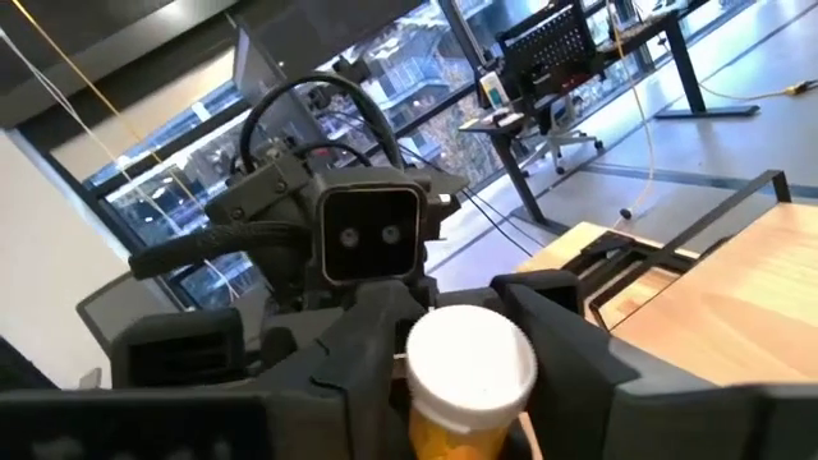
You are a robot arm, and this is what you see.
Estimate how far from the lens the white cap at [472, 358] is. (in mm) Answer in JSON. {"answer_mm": 81}
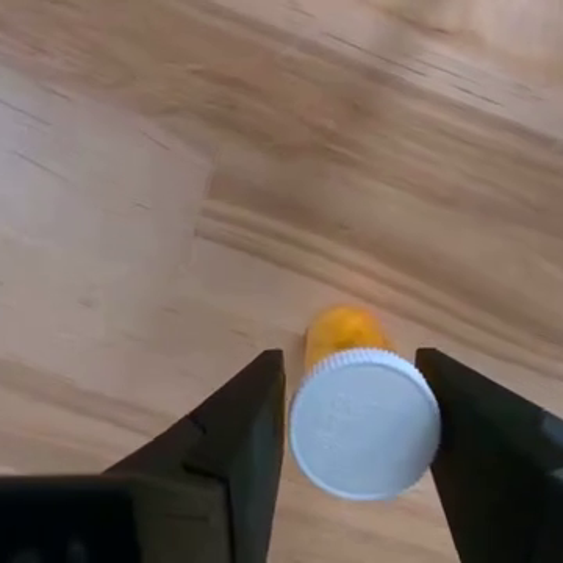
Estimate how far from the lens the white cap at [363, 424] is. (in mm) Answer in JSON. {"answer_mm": 85}
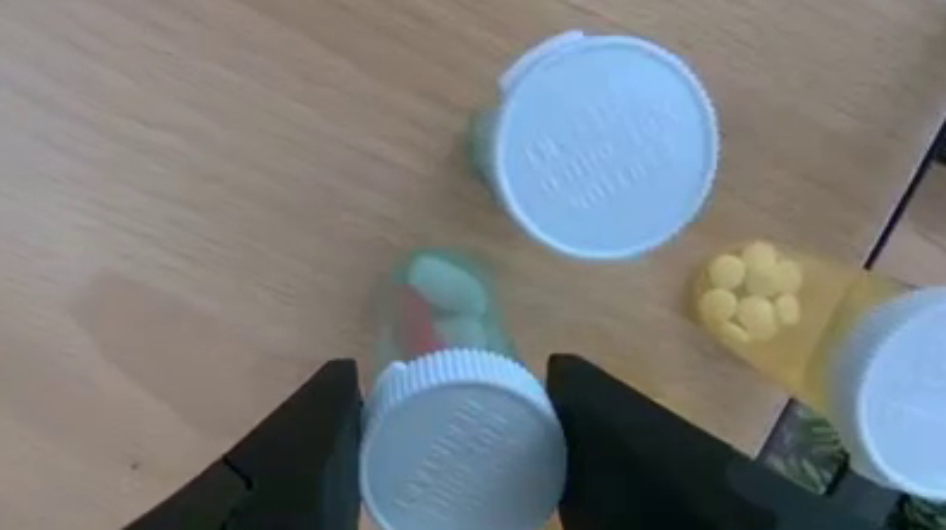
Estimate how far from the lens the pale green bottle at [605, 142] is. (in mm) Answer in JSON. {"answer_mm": 88}
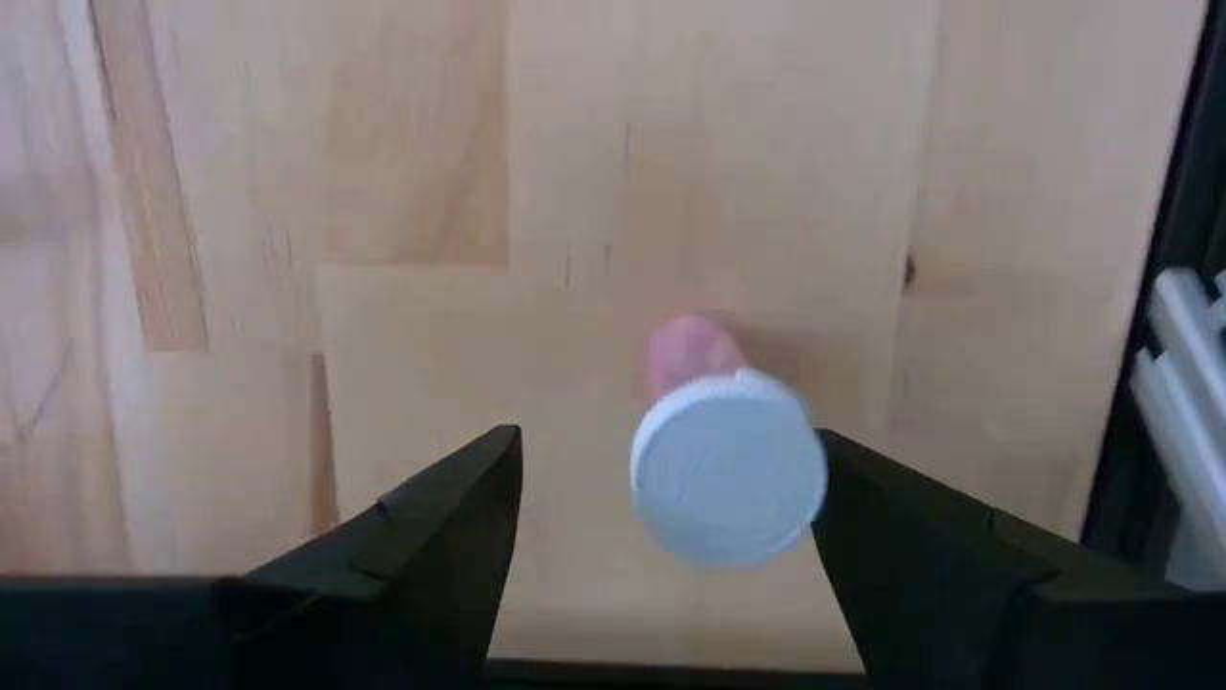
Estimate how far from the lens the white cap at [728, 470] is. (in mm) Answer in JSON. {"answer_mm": 86}
